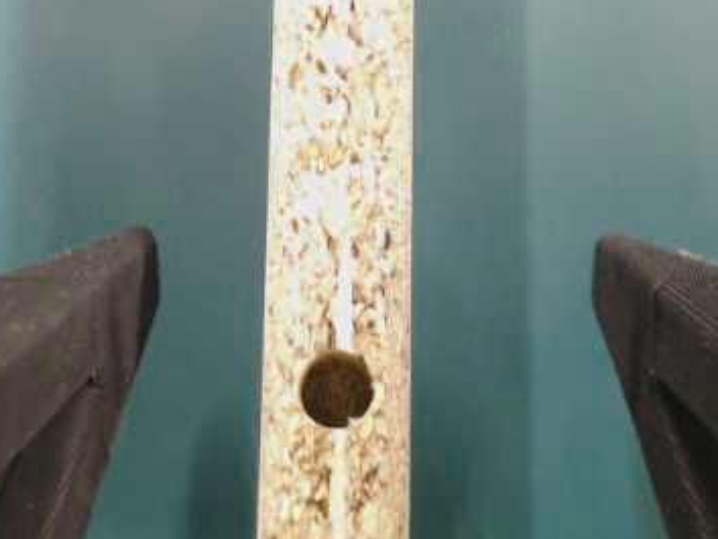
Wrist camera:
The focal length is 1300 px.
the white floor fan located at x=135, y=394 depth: Not visible
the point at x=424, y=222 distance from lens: 18.8 centimetres
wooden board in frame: 1
